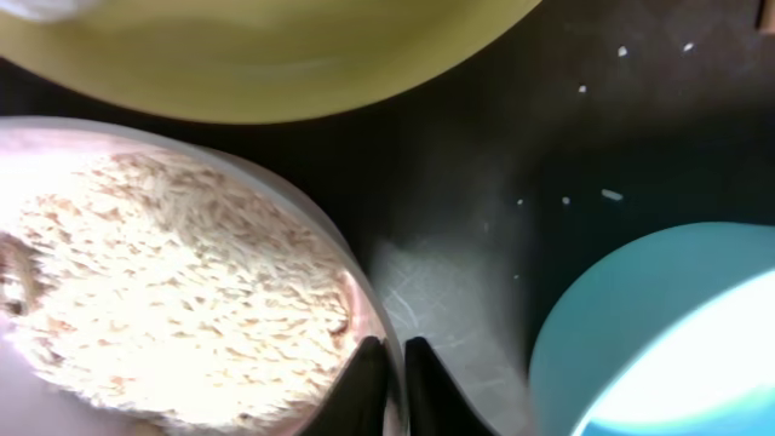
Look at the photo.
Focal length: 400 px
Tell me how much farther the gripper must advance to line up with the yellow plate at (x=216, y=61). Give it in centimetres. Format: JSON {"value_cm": 3.1}
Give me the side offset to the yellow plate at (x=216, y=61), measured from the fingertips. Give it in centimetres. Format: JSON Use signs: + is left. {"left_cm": 4.1}
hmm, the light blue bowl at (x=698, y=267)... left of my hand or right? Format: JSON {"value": "right"}
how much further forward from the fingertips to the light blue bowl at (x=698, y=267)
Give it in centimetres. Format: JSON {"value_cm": 0.7}
